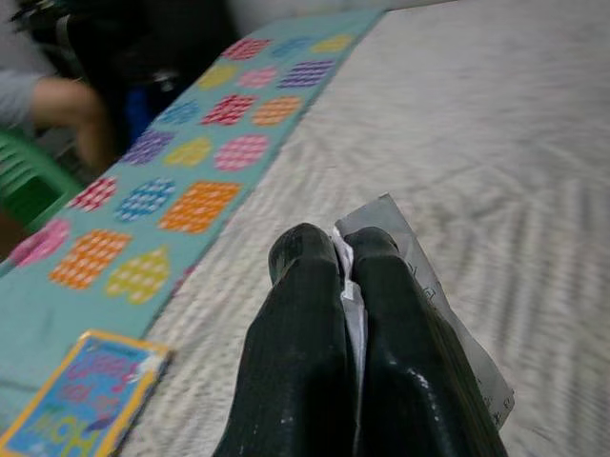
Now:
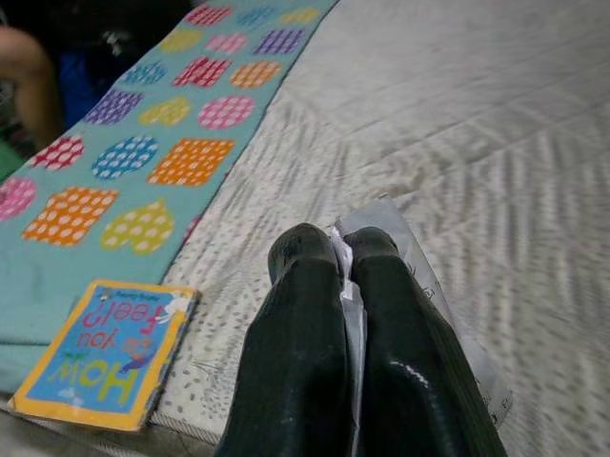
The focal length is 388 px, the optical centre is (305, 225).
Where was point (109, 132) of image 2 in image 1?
[138, 173]
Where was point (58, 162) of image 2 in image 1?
[92, 203]
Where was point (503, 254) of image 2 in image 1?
[492, 340]
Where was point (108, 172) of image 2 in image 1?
[128, 215]
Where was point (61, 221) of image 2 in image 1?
[80, 264]
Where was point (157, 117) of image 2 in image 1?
[181, 158]
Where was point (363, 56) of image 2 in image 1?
[386, 87]
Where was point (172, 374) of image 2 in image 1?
[130, 439]
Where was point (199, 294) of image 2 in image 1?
[173, 354]
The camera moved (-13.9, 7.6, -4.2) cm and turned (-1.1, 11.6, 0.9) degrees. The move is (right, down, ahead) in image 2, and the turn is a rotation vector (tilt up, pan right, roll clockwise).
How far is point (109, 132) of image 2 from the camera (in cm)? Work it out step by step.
Same point in image 1: (138, 173)
Lens distortion: small
Corrected for the turn = (138, 173) rotated by (1.1, -11.6, -0.9) degrees = (33, 162)
Shift in x = 33 − 109 = -76 px
Pixels from centre = 33 − 305 = -272 px
Depth = (focal length × move right − pixels from centre × move ahead) ÷ shift = (388 × (-13.9) − (-272) × (-4.2)) ÷ (-76) = (-5393.2 − 1142.4) ÷ (-76) = -6535.6 ÷ (-76) = 86.0 cm
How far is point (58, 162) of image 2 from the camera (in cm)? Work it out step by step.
Same point in image 1: (92, 203)
Lens distortion: small
Corrected for the turn = (92, 203) rotated by (1.1, -11.6, -0.9) degrees = (-26, 196)
Shift in x = -26 − 58 = -84 px
Pixels from centre = -26 − 305 = -331 px
Depth = (focal length × move right − pixels from centre × move ahead) ÷ shift = (388 × (-13.9) − (-331) × (-4.2)) ÷ (-84) = (-5393.2 − 1390.2) ÷ (-84) = -6783.4 ÷ (-84) = 80.8 cm
